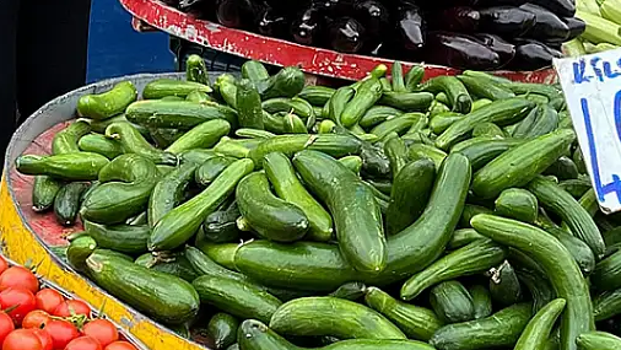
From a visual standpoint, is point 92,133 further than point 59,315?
Yes

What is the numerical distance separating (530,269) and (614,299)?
0.55ft

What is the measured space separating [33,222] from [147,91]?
628 mm

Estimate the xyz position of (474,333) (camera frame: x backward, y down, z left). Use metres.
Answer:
(-1.89, 0.28, -0.29)

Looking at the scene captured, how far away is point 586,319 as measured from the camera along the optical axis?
6.16 ft

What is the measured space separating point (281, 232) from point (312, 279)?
11 cm

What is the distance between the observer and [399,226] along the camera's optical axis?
2.05m

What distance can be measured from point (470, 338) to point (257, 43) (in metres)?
1.53

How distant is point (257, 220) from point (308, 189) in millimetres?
161

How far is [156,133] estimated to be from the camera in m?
2.65

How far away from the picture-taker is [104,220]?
2.18 meters

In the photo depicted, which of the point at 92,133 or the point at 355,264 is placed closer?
the point at 355,264

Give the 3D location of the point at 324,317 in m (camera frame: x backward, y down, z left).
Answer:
(-1.92, 0.25, -0.03)

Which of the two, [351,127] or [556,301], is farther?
[351,127]

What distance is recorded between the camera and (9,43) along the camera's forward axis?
405 centimetres

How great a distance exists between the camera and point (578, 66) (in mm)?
2075

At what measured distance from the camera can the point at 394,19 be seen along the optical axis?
3204 mm

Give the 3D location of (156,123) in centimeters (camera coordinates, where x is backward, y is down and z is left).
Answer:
(-261, -13, 36)

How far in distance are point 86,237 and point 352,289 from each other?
1.73 feet

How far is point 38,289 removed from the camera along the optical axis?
6.25ft

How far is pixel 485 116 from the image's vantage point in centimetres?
247
